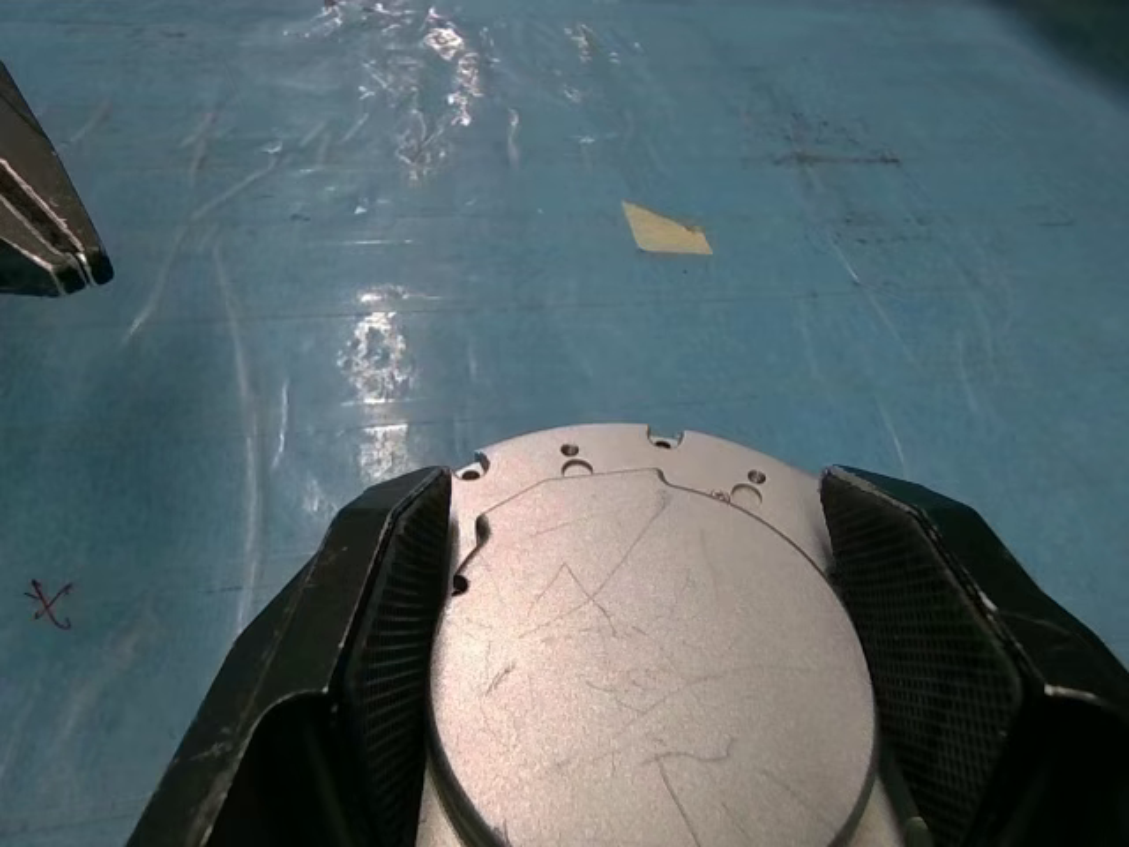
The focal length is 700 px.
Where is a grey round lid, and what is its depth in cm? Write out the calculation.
Pixel: (648, 666)
Edges: (438, 637), (854, 637)
Apparent size = 854 - 438 = 416 px
True size ≈ 5.0 cm
Distance = focal length × true size / apparent size = 700 × 5.0 / 416 = 8.4 cm
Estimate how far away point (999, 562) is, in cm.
7.3
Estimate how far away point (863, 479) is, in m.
0.094
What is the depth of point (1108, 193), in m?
0.278
